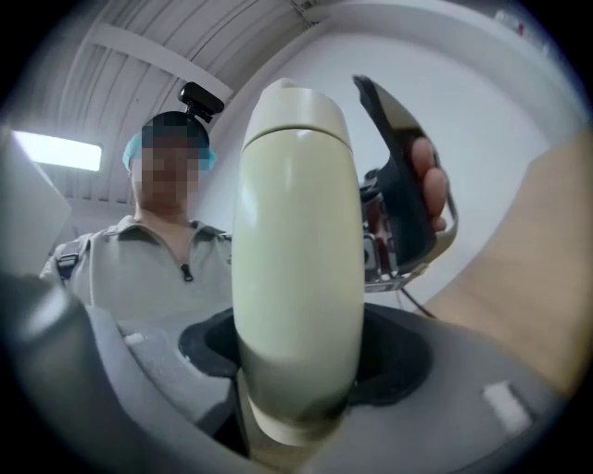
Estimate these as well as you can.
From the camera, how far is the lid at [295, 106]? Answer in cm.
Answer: 6.2
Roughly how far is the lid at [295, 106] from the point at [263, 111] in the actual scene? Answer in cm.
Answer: 1.9
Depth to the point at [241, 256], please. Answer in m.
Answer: 0.064
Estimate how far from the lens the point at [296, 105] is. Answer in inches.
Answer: 2.4
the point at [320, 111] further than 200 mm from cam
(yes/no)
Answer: No
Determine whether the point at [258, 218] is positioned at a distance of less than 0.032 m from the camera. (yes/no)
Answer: No
